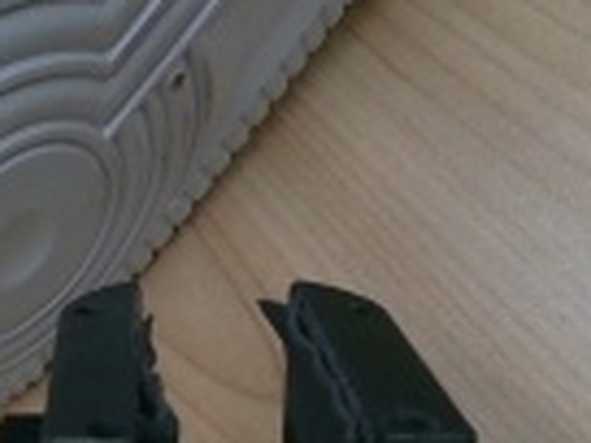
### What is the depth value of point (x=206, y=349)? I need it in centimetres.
Approx. 15.8 centimetres.

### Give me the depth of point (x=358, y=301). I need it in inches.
Approx. 3.8 inches.

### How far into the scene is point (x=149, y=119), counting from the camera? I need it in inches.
Approx. 5.1 inches.

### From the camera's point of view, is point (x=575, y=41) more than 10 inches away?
No.

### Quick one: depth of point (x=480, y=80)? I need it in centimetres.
Approx. 17.4 centimetres.

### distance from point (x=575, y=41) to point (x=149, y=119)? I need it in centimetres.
Approx. 8.3 centimetres.

